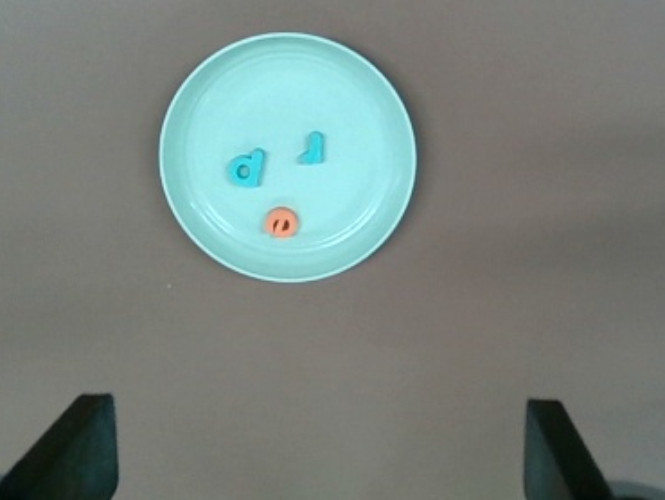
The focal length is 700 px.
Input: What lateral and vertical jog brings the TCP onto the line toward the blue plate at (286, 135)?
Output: 5.4 centimetres to the left, then 3.4 centimetres up.
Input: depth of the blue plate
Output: 55.8 centimetres.
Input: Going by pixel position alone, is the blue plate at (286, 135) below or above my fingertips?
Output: Above.
